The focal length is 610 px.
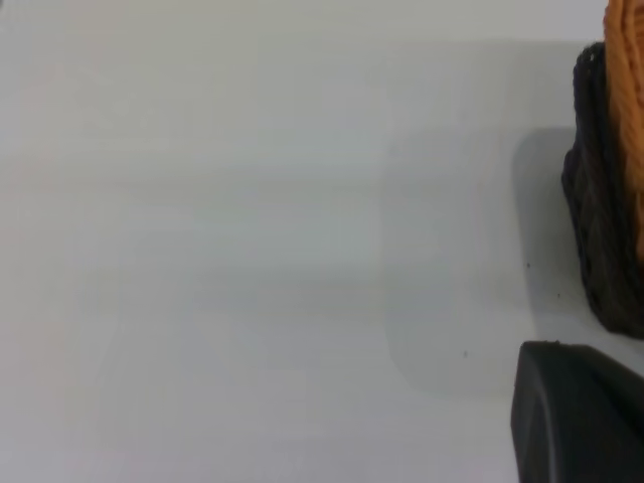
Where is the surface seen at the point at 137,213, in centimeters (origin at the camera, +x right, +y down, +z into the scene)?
(-14.0, -2.5, 45.2)

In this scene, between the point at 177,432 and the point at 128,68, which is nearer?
the point at 177,432

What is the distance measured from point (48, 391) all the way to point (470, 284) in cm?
28.8

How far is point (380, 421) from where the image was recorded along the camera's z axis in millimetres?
391

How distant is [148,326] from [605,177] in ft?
0.977

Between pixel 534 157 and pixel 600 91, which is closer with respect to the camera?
pixel 600 91

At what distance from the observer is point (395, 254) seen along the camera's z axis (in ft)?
1.453

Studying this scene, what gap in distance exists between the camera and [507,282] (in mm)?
435

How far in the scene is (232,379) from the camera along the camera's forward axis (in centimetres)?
40.1

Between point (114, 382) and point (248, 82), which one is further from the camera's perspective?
point (248, 82)

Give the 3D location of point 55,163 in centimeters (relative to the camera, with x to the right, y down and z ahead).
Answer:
(-20.5, -6.4, 46.9)

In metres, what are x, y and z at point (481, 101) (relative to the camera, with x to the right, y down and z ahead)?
(0.124, -0.120, 0.503)

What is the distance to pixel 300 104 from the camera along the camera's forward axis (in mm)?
497

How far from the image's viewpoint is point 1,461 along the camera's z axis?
0.376 m

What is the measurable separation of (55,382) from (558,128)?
411 millimetres

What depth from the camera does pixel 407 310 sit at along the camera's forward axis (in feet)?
1.392

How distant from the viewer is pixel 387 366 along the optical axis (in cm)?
40.7

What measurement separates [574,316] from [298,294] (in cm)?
19.0

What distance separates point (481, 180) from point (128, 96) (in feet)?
0.940

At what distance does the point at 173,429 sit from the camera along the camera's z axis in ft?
1.269

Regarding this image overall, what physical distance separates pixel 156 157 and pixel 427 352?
24.9 centimetres
